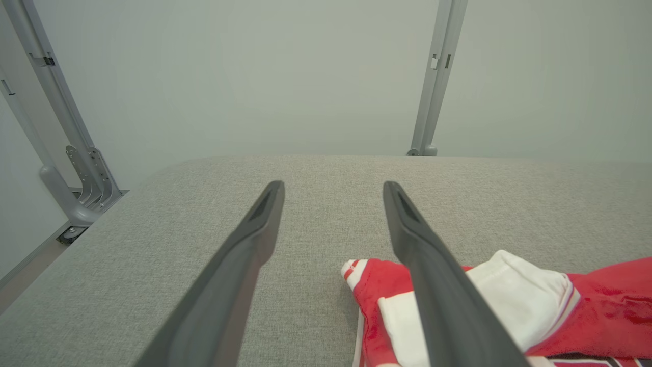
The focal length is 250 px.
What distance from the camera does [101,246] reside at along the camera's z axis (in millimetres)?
268

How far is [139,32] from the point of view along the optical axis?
59.1 cm

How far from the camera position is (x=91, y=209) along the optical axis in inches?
30.20

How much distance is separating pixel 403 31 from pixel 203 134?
24.02 inches

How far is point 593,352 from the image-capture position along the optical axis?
15.6cm

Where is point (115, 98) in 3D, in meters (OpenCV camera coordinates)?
(-0.587, -0.213, 0.673)

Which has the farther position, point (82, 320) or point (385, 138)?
point (385, 138)

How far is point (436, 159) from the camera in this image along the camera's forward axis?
1.438 ft

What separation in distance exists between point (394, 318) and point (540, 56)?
80.0cm

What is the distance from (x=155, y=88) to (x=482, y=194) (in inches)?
31.28

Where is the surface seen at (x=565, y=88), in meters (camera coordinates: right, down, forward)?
(0.667, -0.242, 0.669)

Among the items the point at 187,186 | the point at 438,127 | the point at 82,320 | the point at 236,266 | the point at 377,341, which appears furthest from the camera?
the point at 438,127

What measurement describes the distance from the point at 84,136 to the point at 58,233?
0.947 feet

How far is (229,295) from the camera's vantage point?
6.4 cm

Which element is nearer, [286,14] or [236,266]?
[236,266]

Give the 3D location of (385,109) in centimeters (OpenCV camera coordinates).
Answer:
(16.6, -18.3, 69.9)

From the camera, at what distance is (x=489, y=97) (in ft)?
2.26

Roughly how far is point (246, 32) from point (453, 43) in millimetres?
512

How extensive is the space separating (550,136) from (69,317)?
1089 millimetres

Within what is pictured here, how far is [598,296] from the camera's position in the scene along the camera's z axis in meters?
0.16

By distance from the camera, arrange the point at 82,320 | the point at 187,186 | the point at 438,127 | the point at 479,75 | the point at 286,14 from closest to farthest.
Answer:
the point at 82,320 < the point at 187,186 < the point at 286,14 < the point at 479,75 < the point at 438,127

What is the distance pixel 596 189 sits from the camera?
1.153ft
